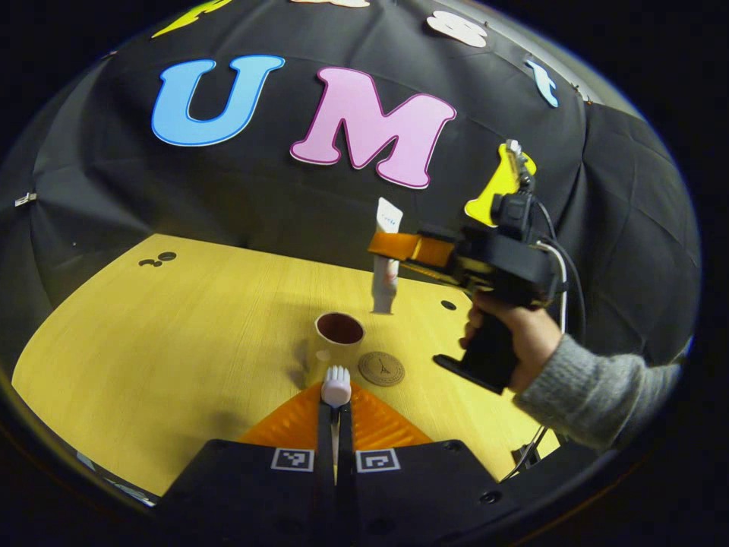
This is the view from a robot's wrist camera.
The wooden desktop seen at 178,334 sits 31.6 cm from the camera.
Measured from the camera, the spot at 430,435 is 29.6 cm away.
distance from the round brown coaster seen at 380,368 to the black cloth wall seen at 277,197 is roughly 50.4 cm
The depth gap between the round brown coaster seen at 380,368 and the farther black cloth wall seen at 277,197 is 14.6 cm.
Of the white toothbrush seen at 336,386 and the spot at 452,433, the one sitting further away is the spot at 452,433.
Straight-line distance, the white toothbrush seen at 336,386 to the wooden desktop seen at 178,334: 36.9 cm.
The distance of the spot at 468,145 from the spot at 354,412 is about 70.6 cm.
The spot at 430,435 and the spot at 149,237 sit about 92.7 cm from each other.
